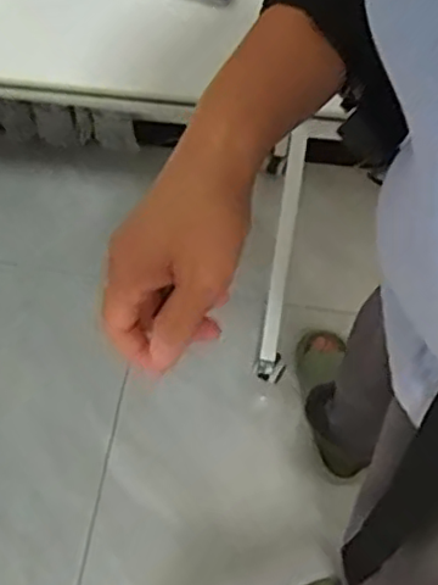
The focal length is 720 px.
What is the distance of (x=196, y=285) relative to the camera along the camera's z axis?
1.189 feet

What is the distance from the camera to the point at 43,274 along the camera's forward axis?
4.771ft

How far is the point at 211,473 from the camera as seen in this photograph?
1.300 metres

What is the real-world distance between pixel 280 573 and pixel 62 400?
508 millimetres

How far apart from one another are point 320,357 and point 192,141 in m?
1.059

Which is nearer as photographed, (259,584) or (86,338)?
(259,584)

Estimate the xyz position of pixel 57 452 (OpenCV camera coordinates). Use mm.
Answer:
(-315, 308, 1406)

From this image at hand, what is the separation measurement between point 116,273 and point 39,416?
1108 mm

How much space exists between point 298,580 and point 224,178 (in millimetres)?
1036

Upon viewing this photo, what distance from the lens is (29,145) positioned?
157.1 centimetres

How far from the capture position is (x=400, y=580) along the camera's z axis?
1.823 ft

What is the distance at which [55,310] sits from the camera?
55.48 inches

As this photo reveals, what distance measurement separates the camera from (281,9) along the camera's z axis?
1.166ft

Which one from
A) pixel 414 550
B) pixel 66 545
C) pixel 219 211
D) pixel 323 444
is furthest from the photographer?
pixel 66 545

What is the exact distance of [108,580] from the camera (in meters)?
1.200

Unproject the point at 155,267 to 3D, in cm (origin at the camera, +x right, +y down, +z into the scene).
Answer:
(-3.2, -1.3, 35.5)

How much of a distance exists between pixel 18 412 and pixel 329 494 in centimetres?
58.9

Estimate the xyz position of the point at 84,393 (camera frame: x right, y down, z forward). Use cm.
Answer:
(-27.0, 19.9, 144.1)

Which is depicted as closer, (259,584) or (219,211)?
(219,211)

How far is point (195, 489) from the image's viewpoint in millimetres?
1290

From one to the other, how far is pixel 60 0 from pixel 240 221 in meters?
0.526

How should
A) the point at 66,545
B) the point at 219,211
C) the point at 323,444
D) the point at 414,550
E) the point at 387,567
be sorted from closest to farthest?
the point at 219,211 → the point at 414,550 → the point at 387,567 → the point at 323,444 → the point at 66,545

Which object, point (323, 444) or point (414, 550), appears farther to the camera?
point (323, 444)
